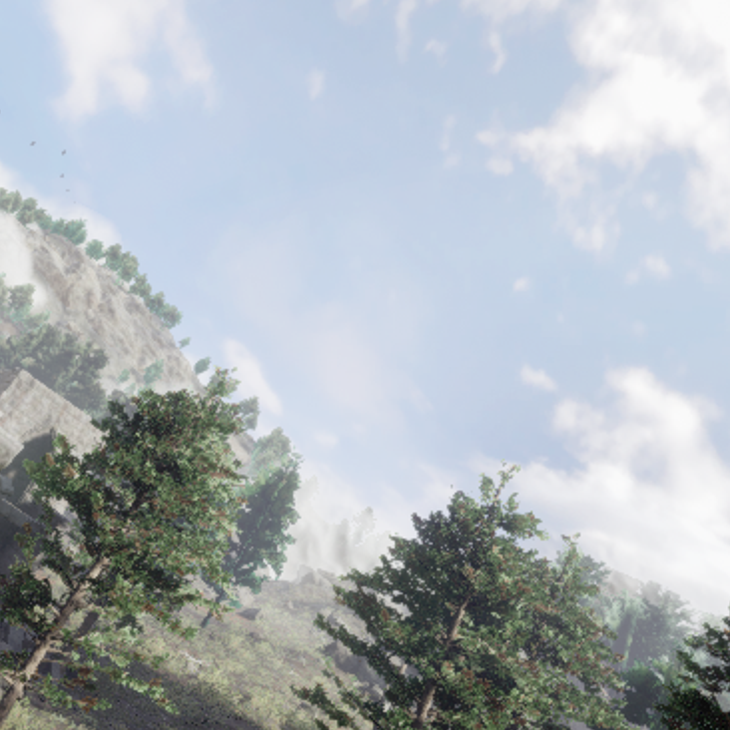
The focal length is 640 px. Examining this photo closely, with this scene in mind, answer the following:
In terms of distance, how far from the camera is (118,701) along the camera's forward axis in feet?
74.1

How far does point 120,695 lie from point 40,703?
170 inches

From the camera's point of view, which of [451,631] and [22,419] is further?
[22,419]

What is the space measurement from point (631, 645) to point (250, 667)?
2206 inches

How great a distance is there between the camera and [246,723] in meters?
27.6

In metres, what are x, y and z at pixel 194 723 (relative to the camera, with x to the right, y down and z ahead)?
(-6.46, 12.77, 24.56)

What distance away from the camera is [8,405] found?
2942 centimetres

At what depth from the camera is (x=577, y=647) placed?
2272 centimetres

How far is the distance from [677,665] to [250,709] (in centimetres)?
1840

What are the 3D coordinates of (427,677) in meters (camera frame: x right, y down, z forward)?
(1.49, 8.44, 19.42)

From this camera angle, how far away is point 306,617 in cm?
7342

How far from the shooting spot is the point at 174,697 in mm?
25582

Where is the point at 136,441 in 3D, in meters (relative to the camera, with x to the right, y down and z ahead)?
(-5.81, 1.84, 15.72)

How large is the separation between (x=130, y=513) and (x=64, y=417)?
18301 mm

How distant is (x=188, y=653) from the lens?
1320 inches

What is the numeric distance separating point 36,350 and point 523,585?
197 feet

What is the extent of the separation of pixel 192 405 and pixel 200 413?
0.47 m

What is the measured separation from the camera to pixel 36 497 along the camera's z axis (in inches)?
610

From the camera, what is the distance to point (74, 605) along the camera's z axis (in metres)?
14.6
